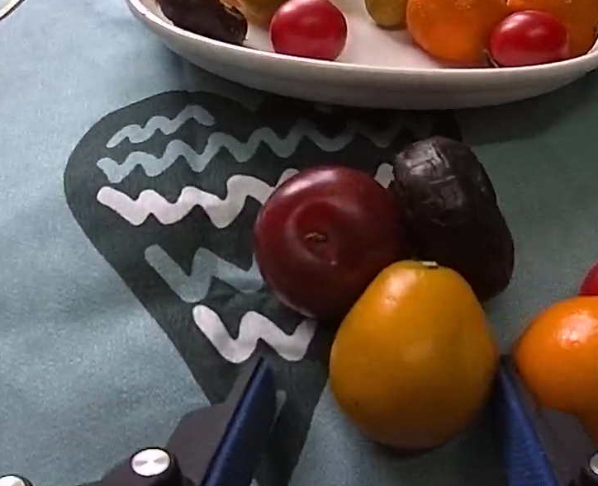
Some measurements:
The distance between the lens and the surface at (568, 88) is 8 inches.
The estimated distance from the surface at (38, 37) to the surface at (129, 36) is 2 inches.
The surface at (286, 70) lies at roughly 6 inches from the camera.
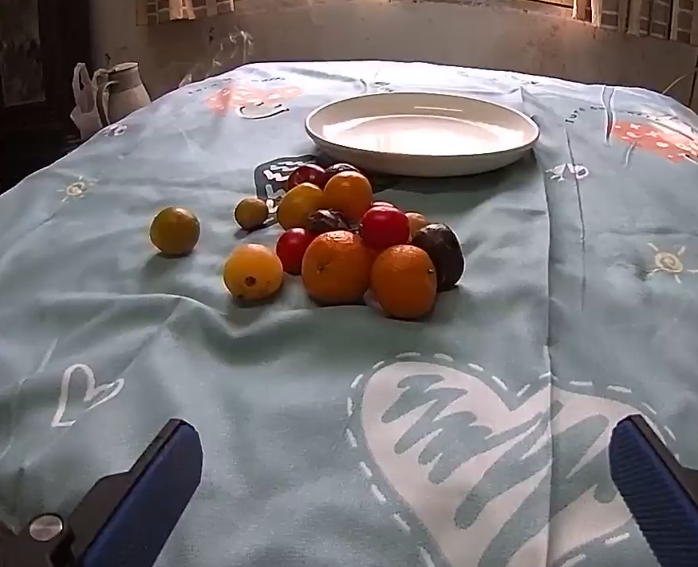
The distance between the lens and the surface at (117, 517) is 3 inches.
The estimated distance from the surface at (227, 330) to the surface at (337, 277) is 3 inches.
The surface at (143, 13) lies at roughly 49 inches from the camera.
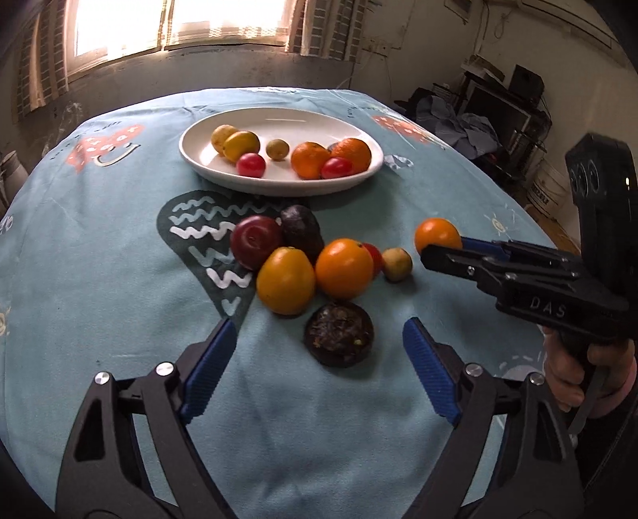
The distance between the lens and the surface at (329, 160) is 9 inches.
The estimated distance from the surface at (329, 160) to the surface at (189, 247) is 6 inches.
The surface at (424, 424) lies at roughly 4 inches from the camera.
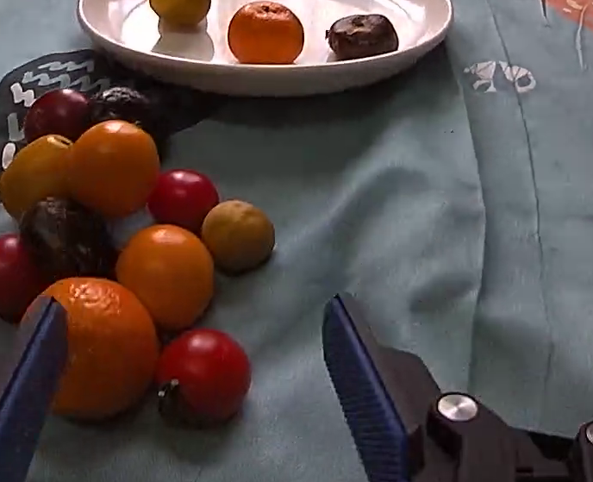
The distance between the lens and the surface at (354, 278) is 8 inches.
The estimated distance from the surface at (210, 314) to the surface at (549, 357) is 5 inches.
The surface at (254, 78) lies at roughly 10 inches from the camera.
